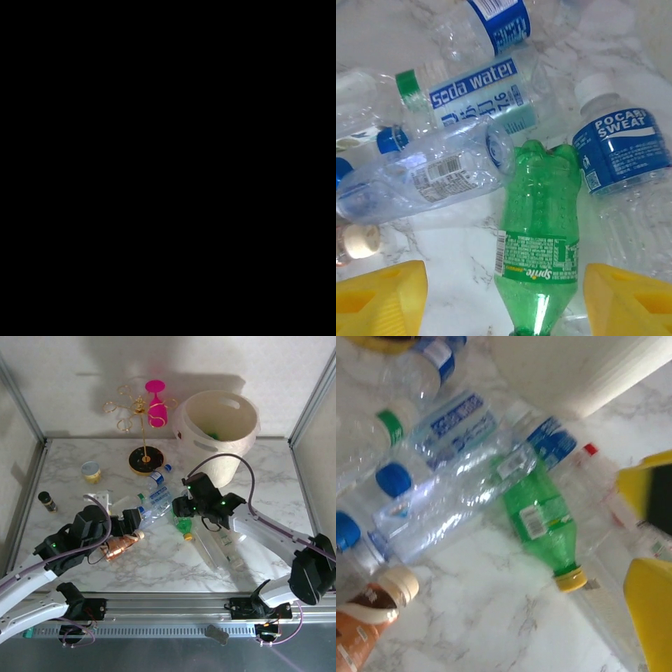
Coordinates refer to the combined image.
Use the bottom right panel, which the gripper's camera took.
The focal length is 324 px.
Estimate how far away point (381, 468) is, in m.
0.303
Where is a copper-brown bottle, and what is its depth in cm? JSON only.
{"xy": [353, 623], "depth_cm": 23.0}
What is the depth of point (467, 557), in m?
0.333
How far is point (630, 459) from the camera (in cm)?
50.9
